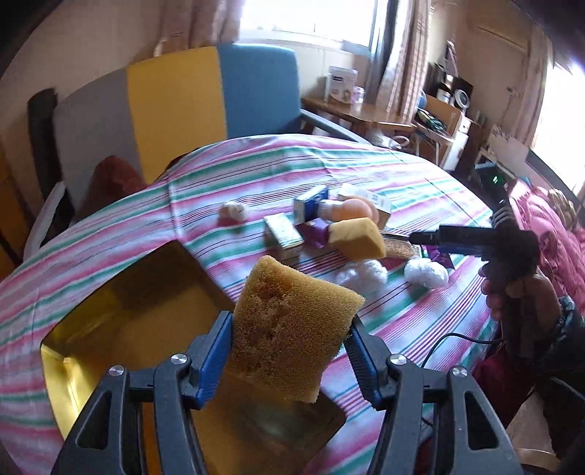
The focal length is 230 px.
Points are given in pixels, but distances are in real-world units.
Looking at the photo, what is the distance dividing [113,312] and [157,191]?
27.4 centimetres

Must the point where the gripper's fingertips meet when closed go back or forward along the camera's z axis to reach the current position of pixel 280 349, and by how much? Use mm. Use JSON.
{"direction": "back", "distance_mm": 28}

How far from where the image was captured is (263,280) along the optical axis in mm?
115

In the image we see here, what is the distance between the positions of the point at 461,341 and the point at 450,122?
218.0cm

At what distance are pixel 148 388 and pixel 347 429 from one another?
210 mm

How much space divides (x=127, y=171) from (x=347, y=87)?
118.5cm

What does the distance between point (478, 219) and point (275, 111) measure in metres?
0.906

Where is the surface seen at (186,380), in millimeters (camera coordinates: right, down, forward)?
(-36, 44, 65)

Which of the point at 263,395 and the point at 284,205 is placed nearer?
the point at 263,395

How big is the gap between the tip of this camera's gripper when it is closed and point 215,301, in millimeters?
167

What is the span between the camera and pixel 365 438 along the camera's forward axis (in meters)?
0.168

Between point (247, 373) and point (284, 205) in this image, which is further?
point (284, 205)

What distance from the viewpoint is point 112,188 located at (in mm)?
603

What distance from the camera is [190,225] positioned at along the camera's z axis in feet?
1.188

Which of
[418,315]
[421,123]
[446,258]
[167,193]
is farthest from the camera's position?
[421,123]

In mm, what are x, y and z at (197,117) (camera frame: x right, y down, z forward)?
(-357, -551, 724)

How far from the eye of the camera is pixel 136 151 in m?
0.672

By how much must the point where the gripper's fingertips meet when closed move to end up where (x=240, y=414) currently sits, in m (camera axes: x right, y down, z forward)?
(-0.048, 0.129, 0.055)

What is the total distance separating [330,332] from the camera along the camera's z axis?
0.101 m

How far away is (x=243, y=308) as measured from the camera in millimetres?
113

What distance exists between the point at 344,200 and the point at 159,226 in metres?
0.330

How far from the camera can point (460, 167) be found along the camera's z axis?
183.6cm

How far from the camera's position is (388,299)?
0.958 ft

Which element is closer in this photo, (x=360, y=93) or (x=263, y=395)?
(x=263, y=395)

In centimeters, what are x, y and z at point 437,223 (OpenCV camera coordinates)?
(34.8, -7.4, 43.5)

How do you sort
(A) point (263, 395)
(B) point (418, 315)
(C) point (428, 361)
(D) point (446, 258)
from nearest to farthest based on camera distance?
1. (A) point (263, 395)
2. (C) point (428, 361)
3. (B) point (418, 315)
4. (D) point (446, 258)

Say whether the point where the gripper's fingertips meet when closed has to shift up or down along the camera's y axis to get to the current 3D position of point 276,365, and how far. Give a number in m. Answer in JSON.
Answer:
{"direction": "down", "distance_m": 0.019}
